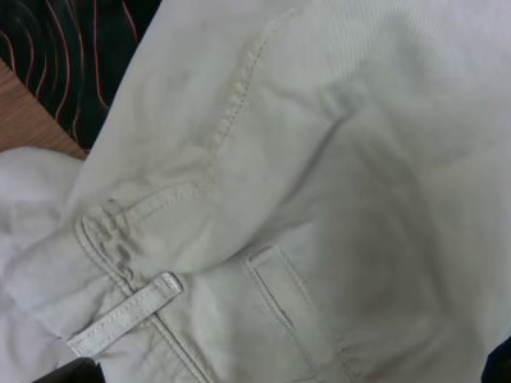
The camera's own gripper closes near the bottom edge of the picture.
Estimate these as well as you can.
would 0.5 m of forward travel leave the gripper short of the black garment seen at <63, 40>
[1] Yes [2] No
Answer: 2
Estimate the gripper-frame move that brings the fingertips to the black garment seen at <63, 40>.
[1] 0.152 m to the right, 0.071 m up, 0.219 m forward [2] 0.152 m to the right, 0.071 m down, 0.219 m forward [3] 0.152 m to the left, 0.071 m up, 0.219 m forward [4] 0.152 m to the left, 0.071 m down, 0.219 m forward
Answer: 3
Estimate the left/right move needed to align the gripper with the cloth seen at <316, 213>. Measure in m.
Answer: 0.010 m to the right
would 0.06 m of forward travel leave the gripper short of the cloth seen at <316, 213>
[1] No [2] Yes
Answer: 2
